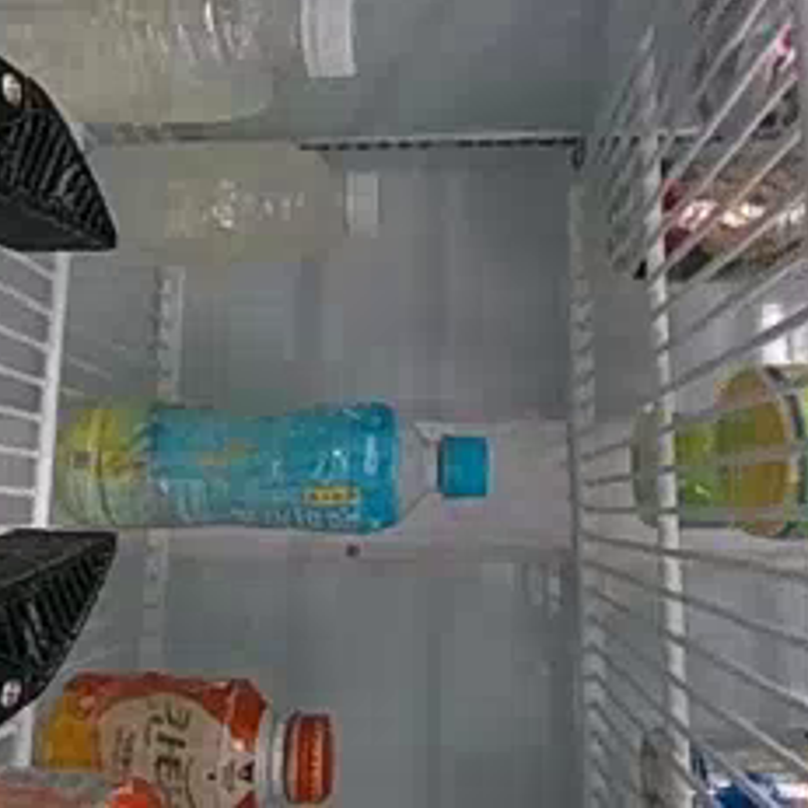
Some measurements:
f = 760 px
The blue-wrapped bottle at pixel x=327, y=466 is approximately 5 cm in width.
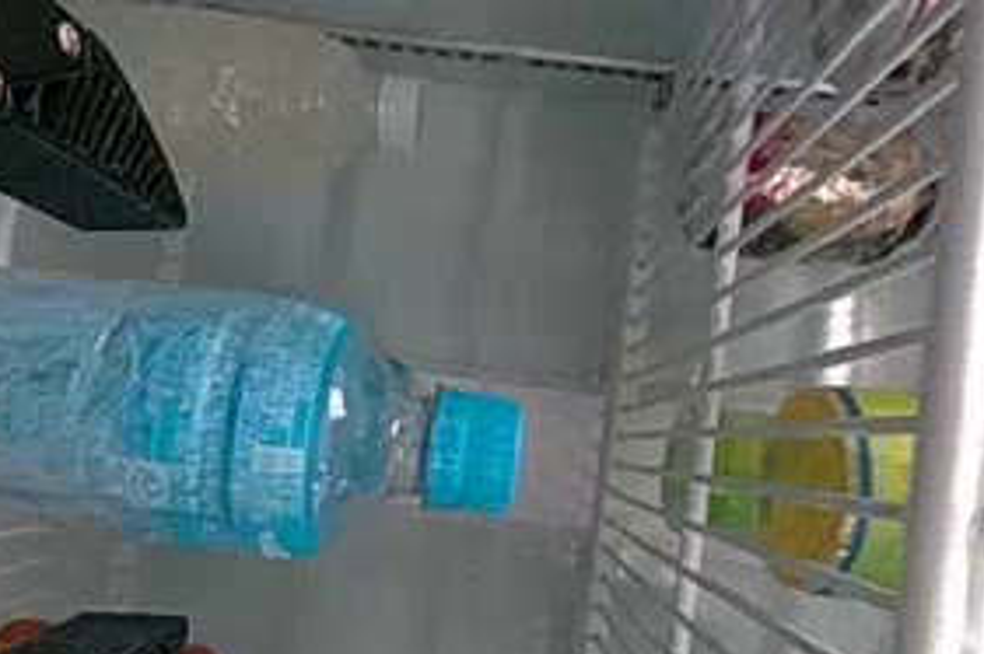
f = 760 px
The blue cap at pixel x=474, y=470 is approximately 2 cm in width.
